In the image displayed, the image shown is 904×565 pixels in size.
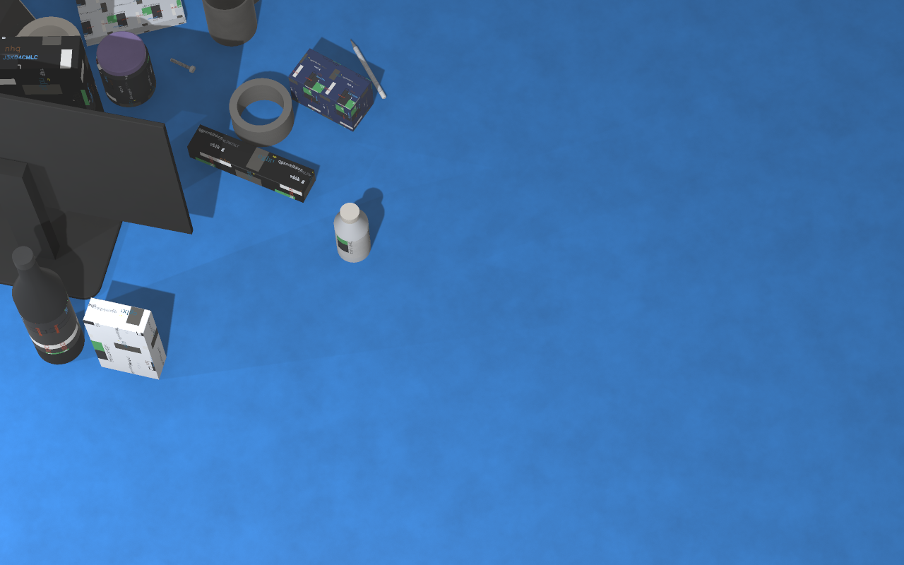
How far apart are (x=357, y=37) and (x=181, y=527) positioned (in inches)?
35.11

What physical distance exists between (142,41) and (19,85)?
0.27m

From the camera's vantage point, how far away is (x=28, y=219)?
10.597 feet

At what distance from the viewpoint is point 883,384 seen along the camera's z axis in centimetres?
324.7

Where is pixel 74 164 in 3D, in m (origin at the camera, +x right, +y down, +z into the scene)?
(-0.550, -0.171, 3.089)

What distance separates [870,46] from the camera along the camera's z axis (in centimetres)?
351.1

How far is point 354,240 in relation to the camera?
3282mm

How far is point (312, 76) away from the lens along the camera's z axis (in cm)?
341.4

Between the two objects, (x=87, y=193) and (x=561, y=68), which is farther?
(x=561, y=68)

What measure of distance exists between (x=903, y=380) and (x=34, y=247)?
1.36m

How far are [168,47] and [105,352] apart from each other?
58.8 centimetres

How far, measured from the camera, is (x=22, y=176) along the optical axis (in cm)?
310.5

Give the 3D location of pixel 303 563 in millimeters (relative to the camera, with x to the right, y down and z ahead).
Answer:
(-220, 415, 3134)

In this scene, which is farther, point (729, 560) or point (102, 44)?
point (102, 44)

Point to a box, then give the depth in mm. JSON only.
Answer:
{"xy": [251, 163], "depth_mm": 3388}

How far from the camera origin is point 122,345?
3.17m

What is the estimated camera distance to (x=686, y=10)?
3547 mm

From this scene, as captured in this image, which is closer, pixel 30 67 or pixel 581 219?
pixel 30 67
